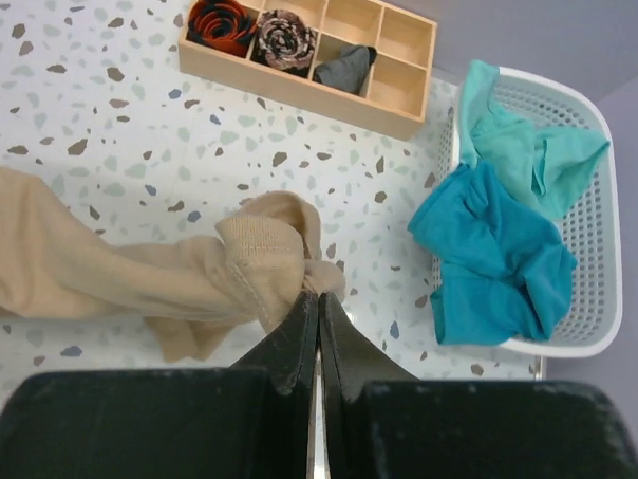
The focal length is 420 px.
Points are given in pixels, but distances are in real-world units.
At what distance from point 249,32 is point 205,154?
0.150m

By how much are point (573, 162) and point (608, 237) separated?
4.31 inches

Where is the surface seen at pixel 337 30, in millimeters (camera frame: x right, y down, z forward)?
(25, -286, 572)

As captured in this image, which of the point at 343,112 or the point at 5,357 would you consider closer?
the point at 5,357

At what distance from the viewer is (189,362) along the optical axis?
0.441m

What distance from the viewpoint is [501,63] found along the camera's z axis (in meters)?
0.619

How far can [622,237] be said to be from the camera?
541 millimetres

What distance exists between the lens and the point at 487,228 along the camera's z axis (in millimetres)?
506

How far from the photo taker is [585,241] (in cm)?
55.4

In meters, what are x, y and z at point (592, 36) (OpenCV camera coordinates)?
(0.359, -0.267, 0.545)

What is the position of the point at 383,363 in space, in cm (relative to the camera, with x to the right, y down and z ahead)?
(1.3, 2.5, 8.4)

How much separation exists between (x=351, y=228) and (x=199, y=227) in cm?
18.5

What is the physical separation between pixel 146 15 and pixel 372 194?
364 millimetres

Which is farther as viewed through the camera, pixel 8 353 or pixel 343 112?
pixel 343 112

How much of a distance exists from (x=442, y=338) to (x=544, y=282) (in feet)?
0.474

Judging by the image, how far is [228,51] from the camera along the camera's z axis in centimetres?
48.6

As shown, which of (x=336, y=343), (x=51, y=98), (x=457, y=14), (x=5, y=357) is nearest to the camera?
(x=336, y=343)

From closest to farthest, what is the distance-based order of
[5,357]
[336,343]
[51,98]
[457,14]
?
[336,343] → [5,357] → [51,98] → [457,14]

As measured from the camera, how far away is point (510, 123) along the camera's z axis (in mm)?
544

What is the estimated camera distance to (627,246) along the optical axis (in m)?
0.530

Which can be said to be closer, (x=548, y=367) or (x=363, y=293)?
(x=363, y=293)

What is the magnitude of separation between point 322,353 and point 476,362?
0.499 m

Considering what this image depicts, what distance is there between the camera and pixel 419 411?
0.031m
